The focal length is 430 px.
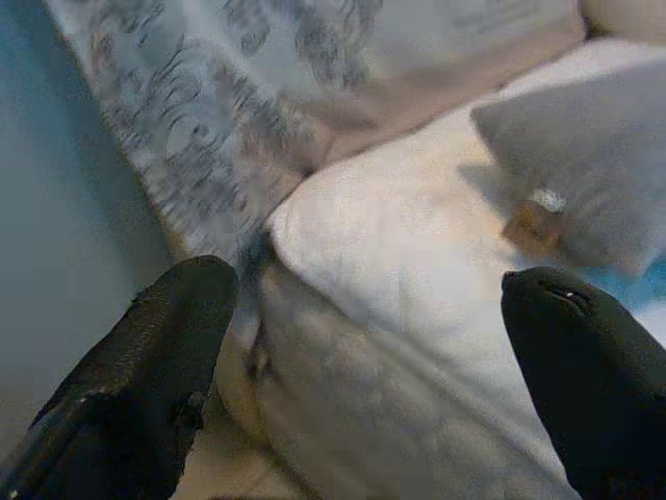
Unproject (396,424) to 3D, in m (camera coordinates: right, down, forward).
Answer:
(0.064, 0.178, 0.439)

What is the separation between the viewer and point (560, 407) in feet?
0.262

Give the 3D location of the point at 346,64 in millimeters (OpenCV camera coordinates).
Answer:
(17, -270, 620)

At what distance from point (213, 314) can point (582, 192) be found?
323mm

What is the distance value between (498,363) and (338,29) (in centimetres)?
48.3

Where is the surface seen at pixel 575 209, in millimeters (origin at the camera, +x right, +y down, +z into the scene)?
(183, -31, 323)

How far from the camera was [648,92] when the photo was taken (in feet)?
1.180

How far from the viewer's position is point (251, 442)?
815 mm

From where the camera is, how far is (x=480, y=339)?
0.378 meters

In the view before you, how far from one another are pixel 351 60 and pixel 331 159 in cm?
15.5

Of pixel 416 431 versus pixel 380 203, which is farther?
pixel 380 203

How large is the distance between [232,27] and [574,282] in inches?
19.47

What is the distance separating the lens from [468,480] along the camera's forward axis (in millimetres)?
404

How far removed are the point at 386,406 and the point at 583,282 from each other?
0.390 metres

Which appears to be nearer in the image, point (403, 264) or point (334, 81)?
point (403, 264)

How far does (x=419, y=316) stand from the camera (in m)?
0.404

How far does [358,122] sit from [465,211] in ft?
0.881

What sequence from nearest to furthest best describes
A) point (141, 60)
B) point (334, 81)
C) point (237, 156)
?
point (141, 60)
point (237, 156)
point (334, 81)

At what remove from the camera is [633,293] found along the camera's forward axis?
0.377m

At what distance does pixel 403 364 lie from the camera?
408 millimetres

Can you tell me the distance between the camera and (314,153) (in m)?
0.610

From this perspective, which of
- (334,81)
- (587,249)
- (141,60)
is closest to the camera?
(587,249)

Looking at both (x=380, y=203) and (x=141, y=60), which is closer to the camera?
(x=141, y=60)
